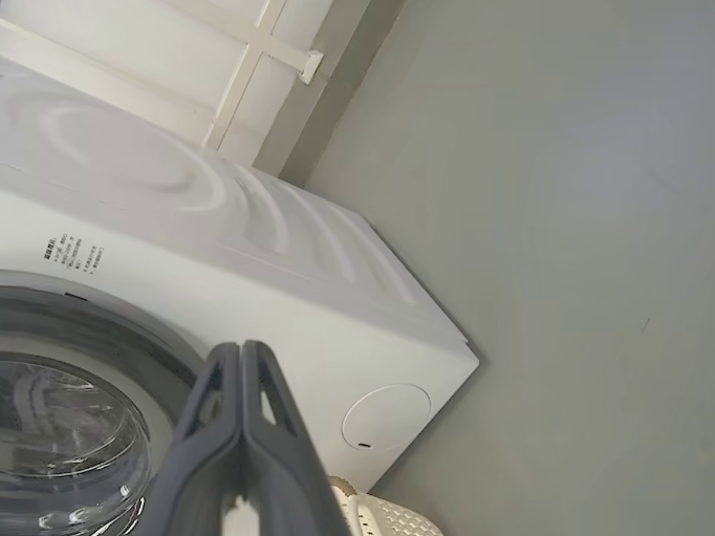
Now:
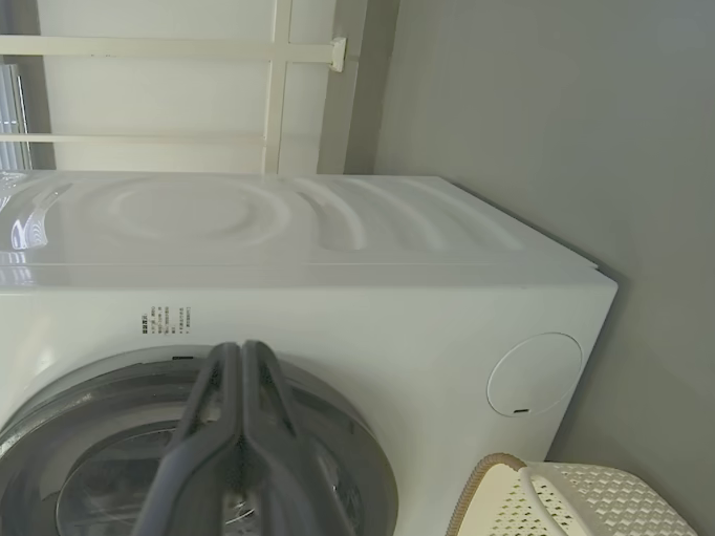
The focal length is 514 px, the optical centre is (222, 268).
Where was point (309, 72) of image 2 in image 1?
[278, 72]
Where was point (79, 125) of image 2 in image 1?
[30, 19]
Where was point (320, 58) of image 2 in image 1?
[293, 62]
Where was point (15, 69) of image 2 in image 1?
out of view
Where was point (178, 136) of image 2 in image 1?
[130, 77]
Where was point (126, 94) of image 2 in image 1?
[92, 11]
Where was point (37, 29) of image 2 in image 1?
out of view
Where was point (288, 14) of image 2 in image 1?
[280, 6]
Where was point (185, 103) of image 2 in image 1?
[149, 46]
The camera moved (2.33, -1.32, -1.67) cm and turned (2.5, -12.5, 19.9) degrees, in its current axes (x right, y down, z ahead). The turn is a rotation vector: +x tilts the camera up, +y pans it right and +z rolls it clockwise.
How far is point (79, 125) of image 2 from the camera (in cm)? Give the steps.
Match in image 1: (30, 19)
Lens distortion: small
With the camera's turn undone = (30, 19) rotated by (-2.5, 12.5, -19.9) degrees = (88, 116)
Shift in x = 88 - 79 = 9 px, too small to triangulate
Depth ≈ 110.5 cm
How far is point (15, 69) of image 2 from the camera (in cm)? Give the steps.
Match in image 1: out of view, so can't triangulate
Depth ≈ 104.0 cm
